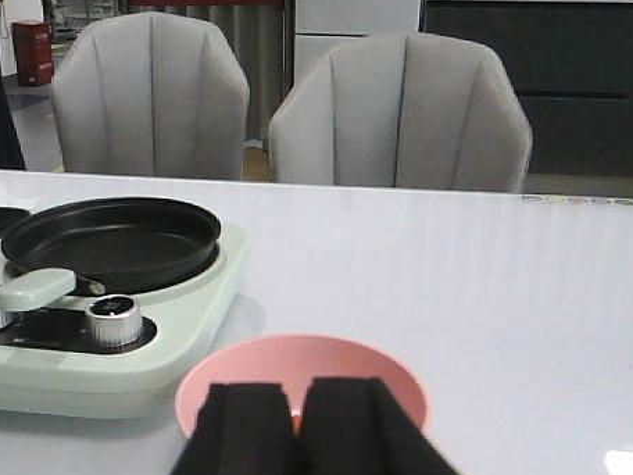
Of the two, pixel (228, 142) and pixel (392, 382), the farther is pixel (228, 142).
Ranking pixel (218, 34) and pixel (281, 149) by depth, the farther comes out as pixel (218, 34).
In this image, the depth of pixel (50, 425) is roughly 0.418 m.
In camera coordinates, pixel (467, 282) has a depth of 0.641 m.
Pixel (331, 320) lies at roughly 0.563 m from the camera.
